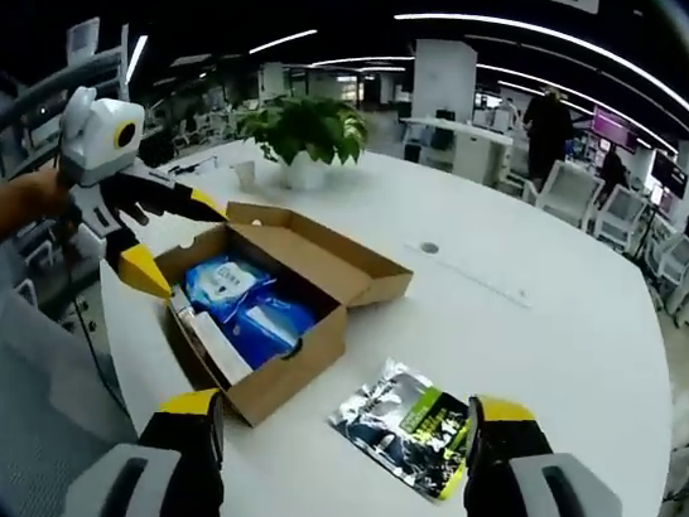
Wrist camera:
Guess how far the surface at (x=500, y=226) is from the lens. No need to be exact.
64 centimetres

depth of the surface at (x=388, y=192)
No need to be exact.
78 centimetres

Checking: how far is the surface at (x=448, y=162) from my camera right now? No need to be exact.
402 centimetres

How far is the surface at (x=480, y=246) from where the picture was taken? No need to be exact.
55 centimetres

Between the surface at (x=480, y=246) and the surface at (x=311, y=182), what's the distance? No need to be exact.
51 centimetres

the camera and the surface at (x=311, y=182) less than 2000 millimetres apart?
yes

